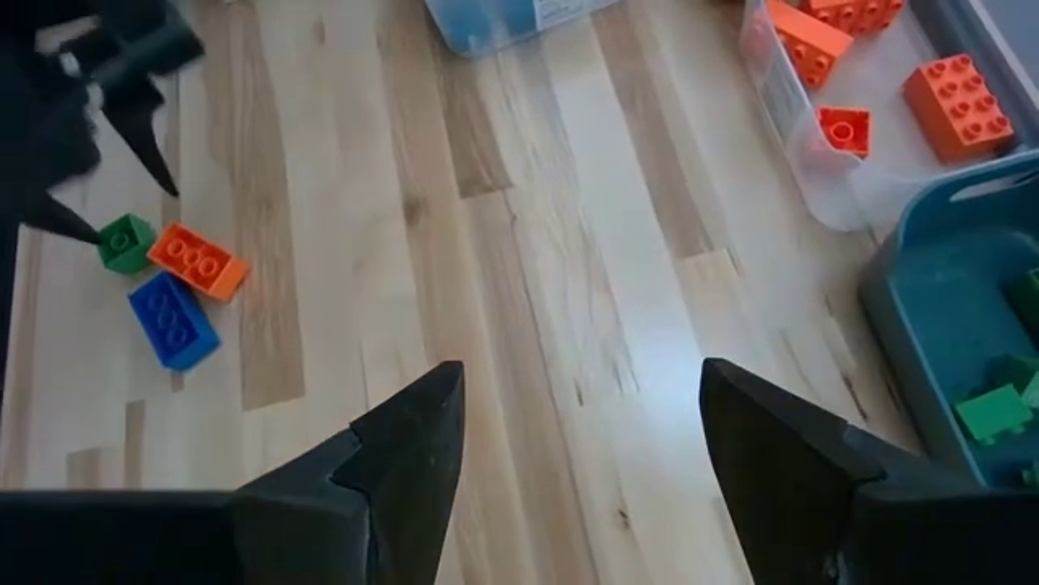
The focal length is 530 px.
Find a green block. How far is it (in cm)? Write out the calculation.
Location: (127, 234)
Edges: (118, 272), (133, 214)
Span in the image = √((133 − 118)² + (272 − 214)²) = 60 px
Actual span ≈ 4.5 cm
Depth = focal length × actual span / span in the image = 530 × 4.5 / 60 = 39.8 cm
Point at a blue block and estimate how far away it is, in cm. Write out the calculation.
Location: (174, 322)
Edges: (149, 280), (197, 363)
Span in the image = √((197 − 149)² + (363 − 280)²) = 96 px
Actual span ≈ 7.0 cm
Depth = focal length × actual span / span in the image = 530 × 7.0 / 96 = 38.6 cm
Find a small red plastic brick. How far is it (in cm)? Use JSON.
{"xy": [841, 121], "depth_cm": 34.7}
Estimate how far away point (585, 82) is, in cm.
40.5
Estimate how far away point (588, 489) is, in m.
0.319
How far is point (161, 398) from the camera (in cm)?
37.0
